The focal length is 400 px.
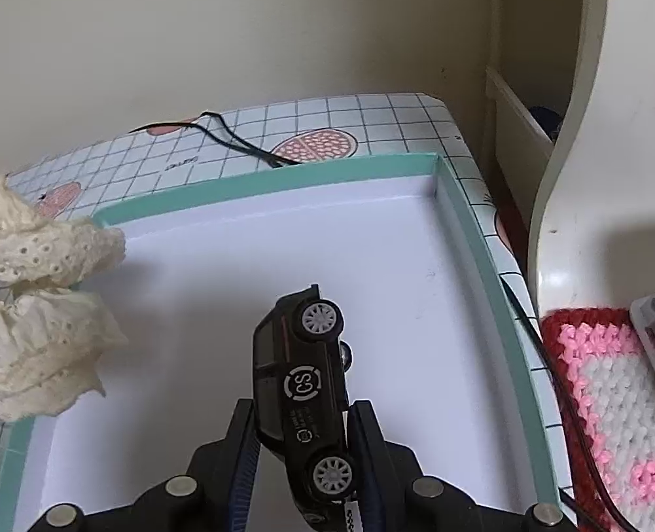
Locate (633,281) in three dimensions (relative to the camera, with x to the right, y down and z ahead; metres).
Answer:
(0.185, 0.004, 0.192)

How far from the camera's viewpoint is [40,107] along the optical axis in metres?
0.42

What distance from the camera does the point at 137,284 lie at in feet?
0.75

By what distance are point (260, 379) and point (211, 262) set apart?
0.14 m

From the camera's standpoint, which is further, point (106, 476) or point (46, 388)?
point (106, 476)

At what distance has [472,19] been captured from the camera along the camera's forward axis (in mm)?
363

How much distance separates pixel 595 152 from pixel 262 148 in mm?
250

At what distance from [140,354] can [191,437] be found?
0.06m

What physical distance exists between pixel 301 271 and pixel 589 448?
17.5 centimetres

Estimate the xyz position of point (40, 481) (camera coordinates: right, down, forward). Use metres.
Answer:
(-0.144, 0.106, 0.143)

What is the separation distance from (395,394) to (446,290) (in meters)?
0.06

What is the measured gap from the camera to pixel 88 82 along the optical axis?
40.7cm

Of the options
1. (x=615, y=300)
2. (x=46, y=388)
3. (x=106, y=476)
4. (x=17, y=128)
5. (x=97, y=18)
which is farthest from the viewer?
(x=17, y=128)

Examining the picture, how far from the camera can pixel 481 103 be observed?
43.6 cm

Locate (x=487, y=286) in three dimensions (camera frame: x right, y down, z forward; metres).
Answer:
(0.073, 0.008, 0.174)

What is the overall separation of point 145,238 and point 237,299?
0.316 feet

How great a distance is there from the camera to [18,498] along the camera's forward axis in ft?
0.41

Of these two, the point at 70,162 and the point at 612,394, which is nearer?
the point at 612,394

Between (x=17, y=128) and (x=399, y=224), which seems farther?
(x=17, y=128)

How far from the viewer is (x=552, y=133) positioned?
13.99 inches

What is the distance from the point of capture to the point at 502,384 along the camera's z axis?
0.15 meters

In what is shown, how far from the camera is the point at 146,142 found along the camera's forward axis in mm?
369

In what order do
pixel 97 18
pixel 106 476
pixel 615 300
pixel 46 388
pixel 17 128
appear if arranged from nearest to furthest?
1. pixel 46 388
2. pixel 106 476
3. pixel 615 300
4. pixel 97 18
5. pixel 17 128
